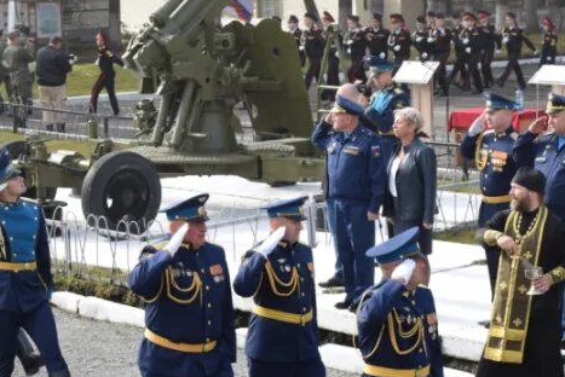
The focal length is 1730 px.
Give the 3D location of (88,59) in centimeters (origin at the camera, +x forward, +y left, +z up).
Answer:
(4686, 525, 349)

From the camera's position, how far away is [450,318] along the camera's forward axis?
41.0ft

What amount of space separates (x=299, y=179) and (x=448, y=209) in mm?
1539

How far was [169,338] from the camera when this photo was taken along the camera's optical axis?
8.65 m

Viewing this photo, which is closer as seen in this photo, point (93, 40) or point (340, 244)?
point (340, 244)

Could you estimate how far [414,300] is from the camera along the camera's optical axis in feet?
26.3

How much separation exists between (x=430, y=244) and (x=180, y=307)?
464 cm

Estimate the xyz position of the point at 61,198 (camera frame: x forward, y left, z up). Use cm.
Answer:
(1959, 251, -12)

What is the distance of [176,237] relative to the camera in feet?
28.2

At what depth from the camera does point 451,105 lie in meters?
31.0

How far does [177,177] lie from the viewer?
18.8 metres

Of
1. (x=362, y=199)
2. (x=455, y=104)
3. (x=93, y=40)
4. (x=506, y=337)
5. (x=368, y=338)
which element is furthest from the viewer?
(x=93, y=40)

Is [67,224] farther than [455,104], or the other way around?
[455,104]

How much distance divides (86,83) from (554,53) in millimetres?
10385

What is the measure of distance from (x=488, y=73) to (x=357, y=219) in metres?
21.3

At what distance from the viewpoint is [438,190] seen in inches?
722

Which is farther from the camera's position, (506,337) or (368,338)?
(506,337)

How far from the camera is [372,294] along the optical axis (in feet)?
26.1

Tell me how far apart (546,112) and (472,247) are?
367 centimetres

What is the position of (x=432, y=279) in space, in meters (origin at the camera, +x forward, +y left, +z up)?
(13.99, -1.21, -0.74)

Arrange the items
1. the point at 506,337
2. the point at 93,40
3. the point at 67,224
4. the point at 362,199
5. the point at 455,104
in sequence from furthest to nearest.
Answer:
the point at 93,40 → the point at 455,104 → the point at 67,224 → the point at 362,199 → the point at 506,337

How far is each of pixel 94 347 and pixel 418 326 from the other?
5202 mm

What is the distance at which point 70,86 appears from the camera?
122ft
